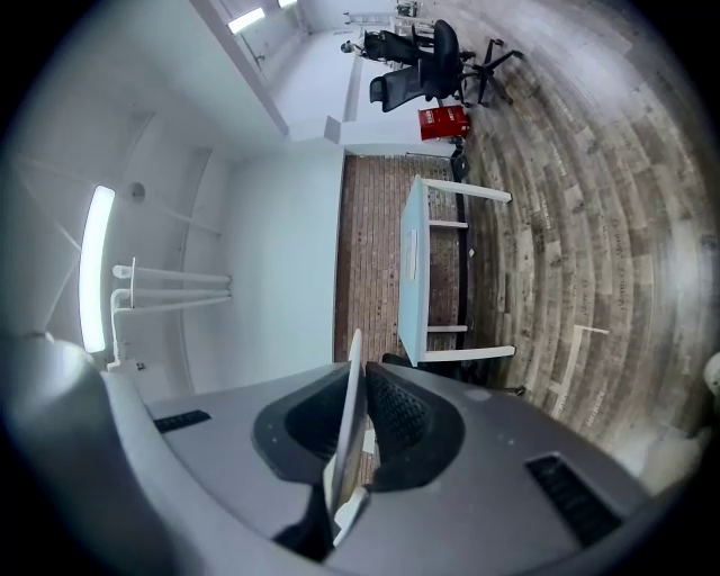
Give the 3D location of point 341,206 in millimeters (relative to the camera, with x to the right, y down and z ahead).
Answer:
(-239, -949, 1909)

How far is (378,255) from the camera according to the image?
6.105 ft

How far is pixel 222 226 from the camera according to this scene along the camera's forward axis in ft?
6.31

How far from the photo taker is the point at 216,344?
6.317ft

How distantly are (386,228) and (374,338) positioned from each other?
124.1cm

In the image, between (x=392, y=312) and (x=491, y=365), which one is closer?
(x=491, y=365)

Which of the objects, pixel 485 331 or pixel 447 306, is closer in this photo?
pixel 485 331

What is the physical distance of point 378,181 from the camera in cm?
187.1

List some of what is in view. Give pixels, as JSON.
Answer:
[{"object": "plate", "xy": [350, 394]}]

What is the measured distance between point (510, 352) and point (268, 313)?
92.30 inches

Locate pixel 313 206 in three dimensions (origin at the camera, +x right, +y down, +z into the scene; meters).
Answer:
(-0.548, -0.906, 1.792)

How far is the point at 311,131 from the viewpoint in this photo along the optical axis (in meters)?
1.57

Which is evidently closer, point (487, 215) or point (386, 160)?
point (487, 215)

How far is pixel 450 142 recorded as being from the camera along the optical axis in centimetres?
158.3

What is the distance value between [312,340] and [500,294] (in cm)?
188.0

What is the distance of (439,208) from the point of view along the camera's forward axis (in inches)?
70.97

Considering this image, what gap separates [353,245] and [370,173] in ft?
3.14

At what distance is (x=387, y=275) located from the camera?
1.85 meters
